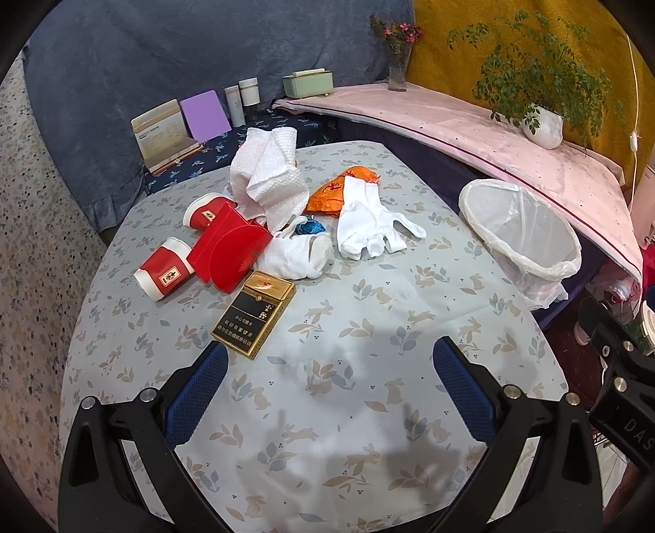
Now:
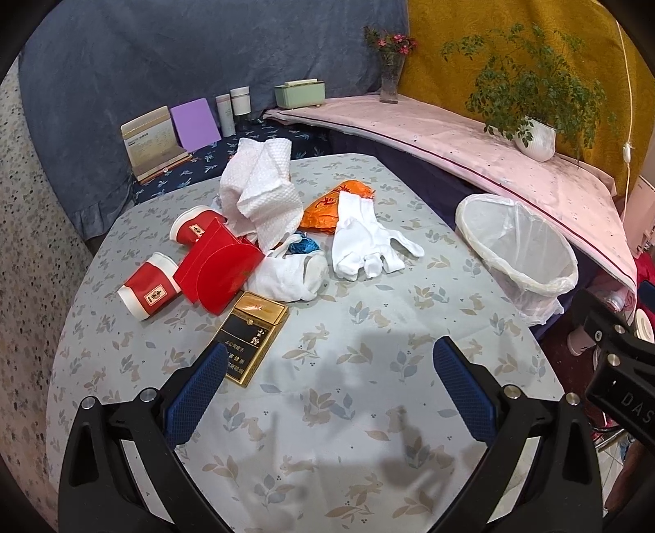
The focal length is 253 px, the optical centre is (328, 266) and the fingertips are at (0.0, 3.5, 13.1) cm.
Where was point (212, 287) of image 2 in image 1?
[223, 267]
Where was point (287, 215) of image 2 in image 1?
[293, 198]
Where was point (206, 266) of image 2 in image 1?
[218, 247]
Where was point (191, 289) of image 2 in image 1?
[204, 269]
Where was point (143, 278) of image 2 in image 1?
[157, 261]
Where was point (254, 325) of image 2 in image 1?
[263, 301]
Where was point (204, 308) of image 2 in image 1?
[216, 287]
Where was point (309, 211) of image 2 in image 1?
[316, 195]
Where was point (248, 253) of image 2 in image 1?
[257, 234]
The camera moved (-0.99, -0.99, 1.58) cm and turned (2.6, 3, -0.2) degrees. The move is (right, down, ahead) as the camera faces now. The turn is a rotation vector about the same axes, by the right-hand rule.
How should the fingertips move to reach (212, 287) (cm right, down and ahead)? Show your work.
In image 1: (223, 267)
Lens distortion: small
Without the rotation = (223, 267) rotated by (-2.6, -3, 0.2) degrees = (207, 278)
Disparity in y = 278 - 287 = -9 px, too small to triangulate
Depth ≈ 24.7 cm
Right of the camera ≈ -12.3 cm
Down from the camera ≈ 2.2 cm
Offset = (right, down, depth) - fingertips = (-12.3, 2.2, 24.7) - (0.0, 3.5, 13.1) = (-12.3, -1.3, 11.6) cm
Between the fingers? no
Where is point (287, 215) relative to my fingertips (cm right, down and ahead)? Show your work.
In image 1: (293, 198)
Lens distortion: small
Without the rotation = (293, 198) rotated by (-2.6, -3, 0.2) degrees = (280, 210)
Disparity in x = 280 - 287 = -7 px, too small to triangulate
Depth ≈ 28.0 cm
Right of the camera ≈ -4.7 cm
Down from the camera ≈ -5.8 cm
Offset = (right, down, depth) - fingertips = (-4.7, -5.8, 28.0) - (0.0, 3.5, 13.1) = (-4.7, -9.3, 14.9) cm
Between the fingers? no
